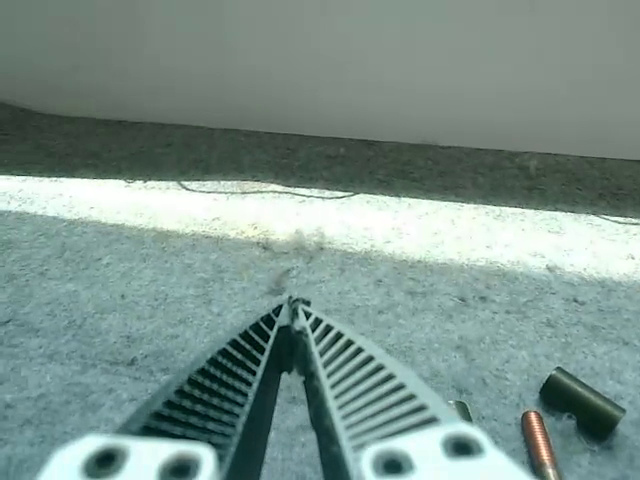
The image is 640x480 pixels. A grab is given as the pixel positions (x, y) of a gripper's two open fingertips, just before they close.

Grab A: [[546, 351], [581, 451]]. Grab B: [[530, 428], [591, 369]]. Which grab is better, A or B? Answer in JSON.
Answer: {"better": "B", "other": "slips"}

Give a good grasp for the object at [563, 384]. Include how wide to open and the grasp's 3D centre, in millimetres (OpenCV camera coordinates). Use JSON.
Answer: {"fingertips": [[559, 430], [594, 386]], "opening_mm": 37, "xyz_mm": [129, 84, 227]}

